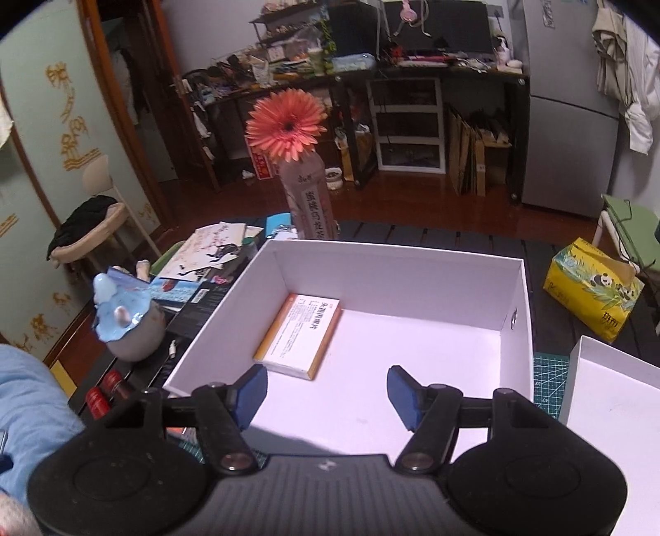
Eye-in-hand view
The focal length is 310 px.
quick check: pixel (289, 79) or pixel (236, 131) closer to cam?

Looks like pixel (289, 79).

How far into the scene is pixel (302, 230), counting from the camera? Report lengths in m.

0.440 metres from the camera.

Quick sanity check: pixel (380, 321) more than 0.6 metres out from the camera?

No.

Where along the depth axis is pixel (496, 118), counting from the camera? Report lengths in m.

It's 1.388 metres away.

what is distance of pixel (555, 179) to the camera
Report lengths in m.

Looks like 1.127 metres.

How far away does pixel (397, 248) sit from the point where this was shot? Report lengths in m.

Somewhere near 0.301 metres.

How far is pixel (289, 79) from pixel (380, 321)? Report lengths in m.

Estimated: 1.741 metres.

